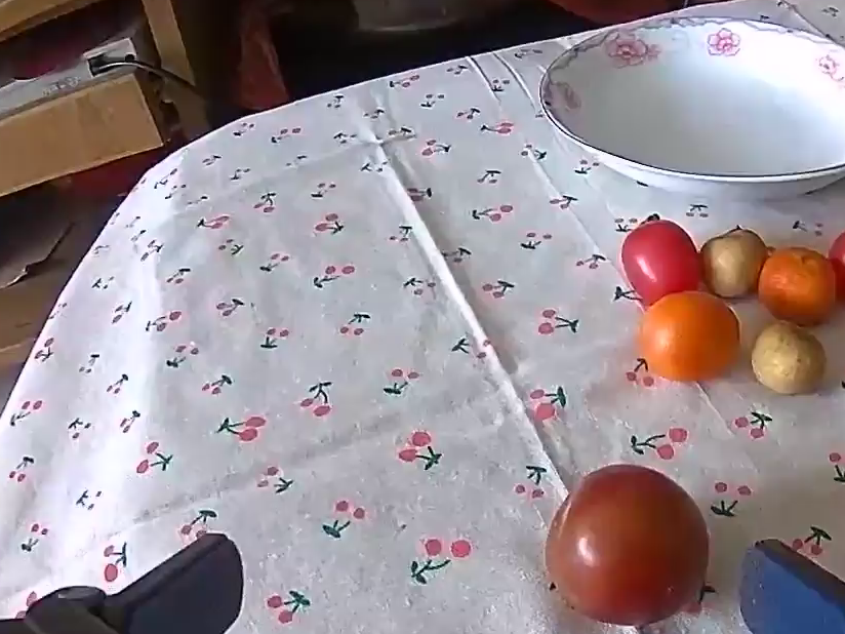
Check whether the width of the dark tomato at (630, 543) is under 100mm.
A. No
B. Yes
B
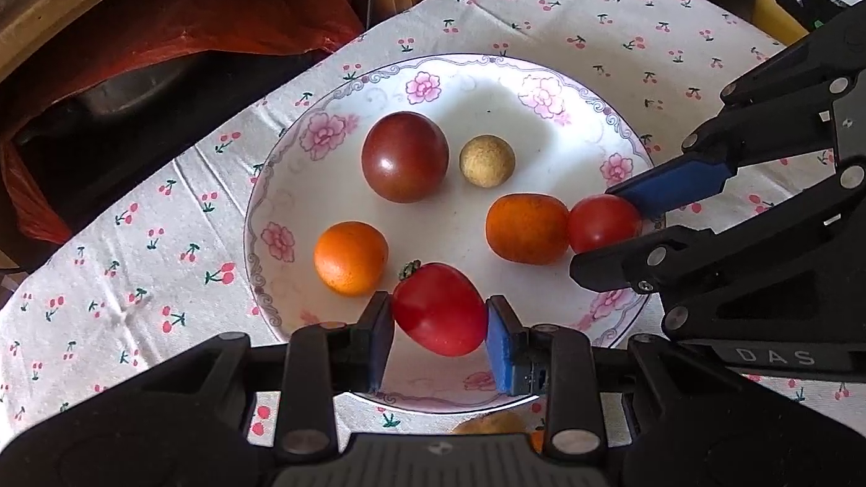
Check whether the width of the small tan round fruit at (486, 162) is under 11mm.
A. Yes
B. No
B
